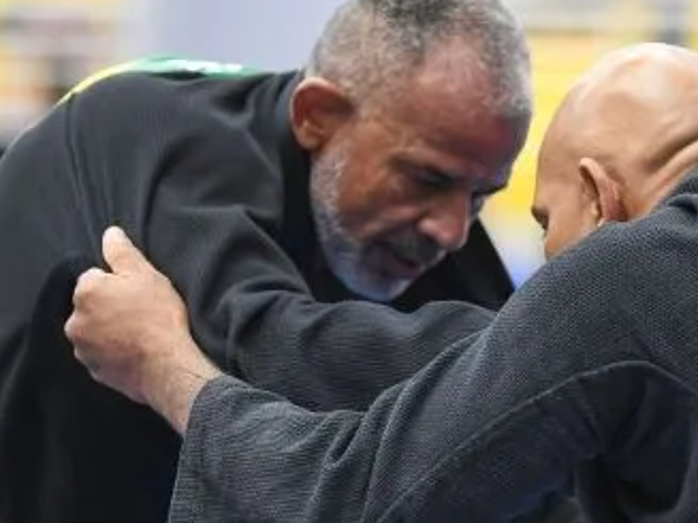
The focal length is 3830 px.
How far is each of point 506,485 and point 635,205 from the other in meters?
0.45

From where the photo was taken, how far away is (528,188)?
1625 centimetres

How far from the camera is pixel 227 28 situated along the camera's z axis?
65.5 ft

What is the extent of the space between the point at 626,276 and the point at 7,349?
1.31 metres

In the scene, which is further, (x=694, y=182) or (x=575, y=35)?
(x=575, y=35)

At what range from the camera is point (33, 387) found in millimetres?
4535

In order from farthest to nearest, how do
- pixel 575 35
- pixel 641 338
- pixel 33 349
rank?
pixel 575 35 → pixel 33 349 → pixel 641 338

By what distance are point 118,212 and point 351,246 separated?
0.40m

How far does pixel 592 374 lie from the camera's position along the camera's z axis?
3.48 meters

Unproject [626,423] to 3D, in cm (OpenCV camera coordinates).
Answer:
(26, 15, 358)

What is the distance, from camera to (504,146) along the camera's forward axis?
15.6 ft

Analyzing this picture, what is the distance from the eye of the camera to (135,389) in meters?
4.15

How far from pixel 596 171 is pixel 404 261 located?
953 millimetres

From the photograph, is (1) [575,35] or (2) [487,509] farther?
(1) [575,35]

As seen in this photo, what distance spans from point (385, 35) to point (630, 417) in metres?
1.25

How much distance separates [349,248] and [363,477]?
1.18m

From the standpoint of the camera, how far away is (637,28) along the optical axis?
16.0 metres

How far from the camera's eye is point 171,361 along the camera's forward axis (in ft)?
13.2

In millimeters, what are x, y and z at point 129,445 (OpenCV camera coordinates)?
(-259, 217, 4520)

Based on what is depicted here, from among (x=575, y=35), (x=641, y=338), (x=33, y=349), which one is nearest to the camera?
(x=641, y=338)

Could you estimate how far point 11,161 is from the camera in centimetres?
490

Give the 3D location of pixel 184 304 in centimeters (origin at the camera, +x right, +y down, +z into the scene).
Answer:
(-18, 5, 424)

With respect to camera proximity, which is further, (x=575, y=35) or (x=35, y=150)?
(x=575, y=35)
